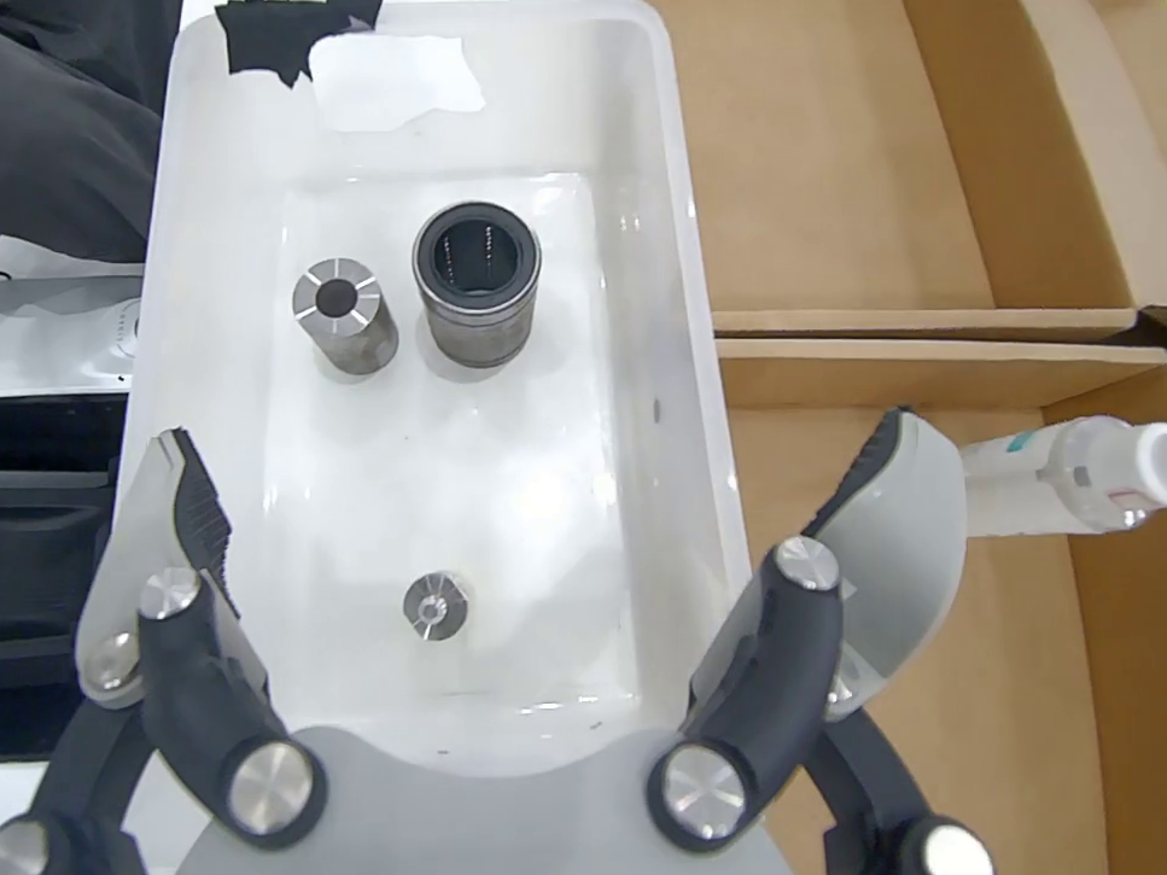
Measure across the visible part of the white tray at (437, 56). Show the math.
Actual size ≈ 19.3 cm
Edges: (130, 409), (717, 373)
Apparent size = √((717 - 130)² + (409 - 373)²) = 588 px
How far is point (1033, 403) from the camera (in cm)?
28.0
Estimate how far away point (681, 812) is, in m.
0.054
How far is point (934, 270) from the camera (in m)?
0.309
